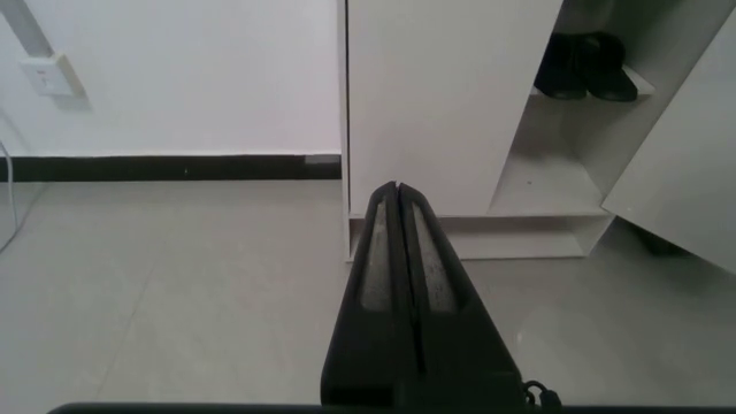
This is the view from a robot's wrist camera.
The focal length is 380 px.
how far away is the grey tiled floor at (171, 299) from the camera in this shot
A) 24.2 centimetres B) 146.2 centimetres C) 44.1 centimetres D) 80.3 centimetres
D
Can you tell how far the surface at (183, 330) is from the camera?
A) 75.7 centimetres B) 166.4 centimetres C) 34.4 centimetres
A
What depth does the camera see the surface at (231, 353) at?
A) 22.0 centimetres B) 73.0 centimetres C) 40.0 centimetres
B
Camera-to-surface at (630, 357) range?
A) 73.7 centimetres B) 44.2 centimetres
A
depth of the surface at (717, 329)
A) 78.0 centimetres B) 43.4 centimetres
A
